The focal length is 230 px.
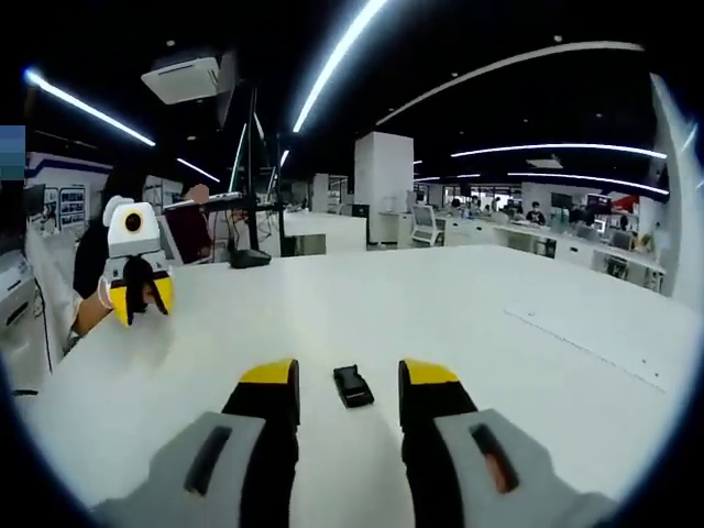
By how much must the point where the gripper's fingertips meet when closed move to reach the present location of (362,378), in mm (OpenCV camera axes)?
(-3, 33, 33)

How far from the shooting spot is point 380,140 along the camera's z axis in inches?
173.81

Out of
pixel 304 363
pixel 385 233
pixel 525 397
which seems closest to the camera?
pixel 525 397

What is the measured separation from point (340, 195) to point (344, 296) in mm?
5514

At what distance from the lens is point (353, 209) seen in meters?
4.891

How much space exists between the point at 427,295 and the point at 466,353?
0.155 metres

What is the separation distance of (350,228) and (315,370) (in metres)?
1.957

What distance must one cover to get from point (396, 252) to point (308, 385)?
0.544 metres

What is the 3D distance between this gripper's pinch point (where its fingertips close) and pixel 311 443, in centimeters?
6.5

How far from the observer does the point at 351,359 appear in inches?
7.49

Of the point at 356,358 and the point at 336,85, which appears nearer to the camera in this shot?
the point at 356,358

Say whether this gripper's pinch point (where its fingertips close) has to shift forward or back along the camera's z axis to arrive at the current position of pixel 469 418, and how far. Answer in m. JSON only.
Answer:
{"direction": "back", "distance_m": 0.075}

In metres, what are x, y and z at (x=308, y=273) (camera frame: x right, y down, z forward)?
(-0.084, 0.020, 0.447)

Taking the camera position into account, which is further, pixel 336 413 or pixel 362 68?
pixel 362 68

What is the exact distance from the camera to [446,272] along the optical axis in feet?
1.500

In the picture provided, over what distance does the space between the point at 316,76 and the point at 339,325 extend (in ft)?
11.259

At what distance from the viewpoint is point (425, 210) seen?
3.069 metres

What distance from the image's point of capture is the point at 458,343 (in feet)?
0.669

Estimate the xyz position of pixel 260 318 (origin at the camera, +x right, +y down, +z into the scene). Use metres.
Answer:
(-0.111, 0.067, 0.260)

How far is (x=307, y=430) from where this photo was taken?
113 mm

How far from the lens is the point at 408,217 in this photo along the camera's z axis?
12.036ft

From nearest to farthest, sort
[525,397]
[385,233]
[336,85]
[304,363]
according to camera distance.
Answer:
[525,397]
[304,363]
[336,85]
[385,233]

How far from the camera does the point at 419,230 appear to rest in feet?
10.525

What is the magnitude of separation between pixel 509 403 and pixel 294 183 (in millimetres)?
5865

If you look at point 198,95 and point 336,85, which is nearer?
point 198,95

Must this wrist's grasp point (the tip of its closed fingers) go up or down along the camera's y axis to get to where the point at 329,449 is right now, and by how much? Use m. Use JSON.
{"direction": "down", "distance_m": 0.050}

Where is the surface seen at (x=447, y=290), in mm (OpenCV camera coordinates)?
(155, 45, 352)
